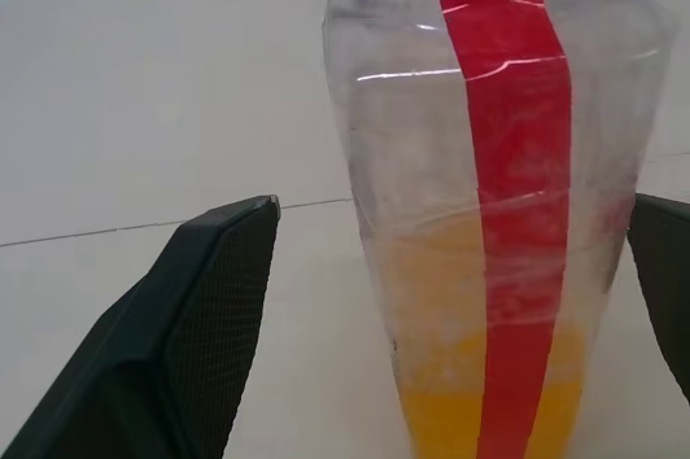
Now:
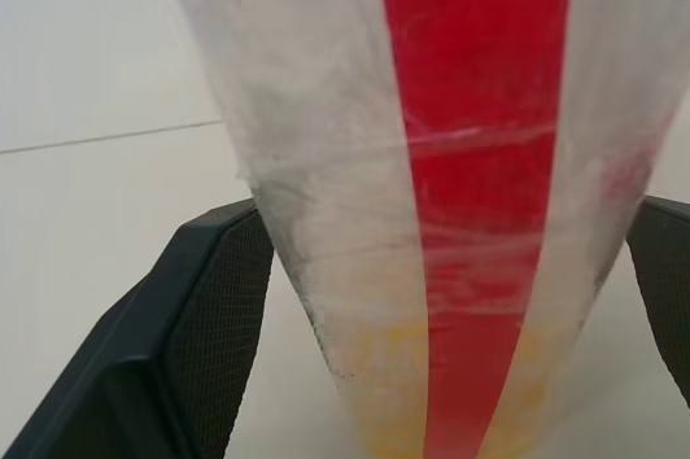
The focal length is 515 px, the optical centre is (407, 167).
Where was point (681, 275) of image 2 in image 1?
on the gripper
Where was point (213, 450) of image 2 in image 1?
on the gripper
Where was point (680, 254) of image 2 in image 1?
on the gripper
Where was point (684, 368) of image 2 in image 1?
on the gripper
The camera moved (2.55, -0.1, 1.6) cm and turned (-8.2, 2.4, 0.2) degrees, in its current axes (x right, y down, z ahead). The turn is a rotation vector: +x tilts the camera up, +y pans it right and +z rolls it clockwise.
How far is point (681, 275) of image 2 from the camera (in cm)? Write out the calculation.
Same point in image 1: it moves with the camera, so can't triangulate
Depth by eye ~ 7.9 cm
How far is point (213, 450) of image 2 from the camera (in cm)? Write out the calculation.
Same point in image 1: it moves with the camera, so can't triangulate
Depth by eye ~ 6.7 cm
